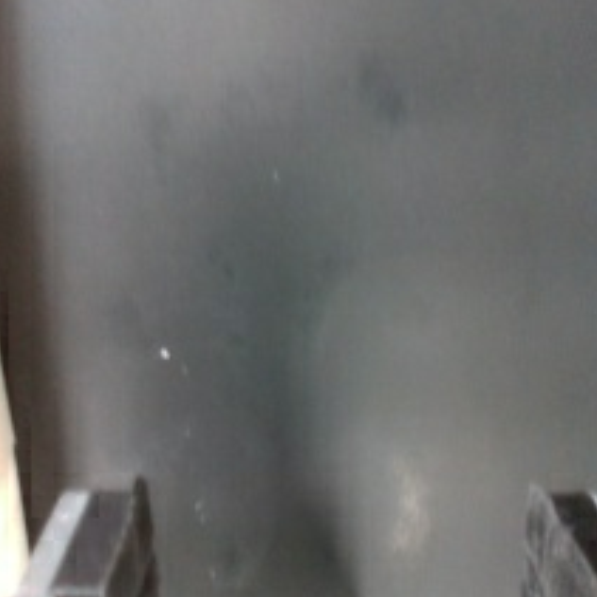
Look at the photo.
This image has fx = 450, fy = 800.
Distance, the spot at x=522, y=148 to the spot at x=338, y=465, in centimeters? ~8cm
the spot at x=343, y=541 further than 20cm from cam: no
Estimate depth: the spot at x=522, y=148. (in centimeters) ~13cm
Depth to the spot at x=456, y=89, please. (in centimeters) ~12cm
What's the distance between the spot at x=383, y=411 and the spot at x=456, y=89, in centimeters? ~6cm
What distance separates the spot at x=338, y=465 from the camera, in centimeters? ~14cm
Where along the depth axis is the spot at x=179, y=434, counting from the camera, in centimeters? ~14cm
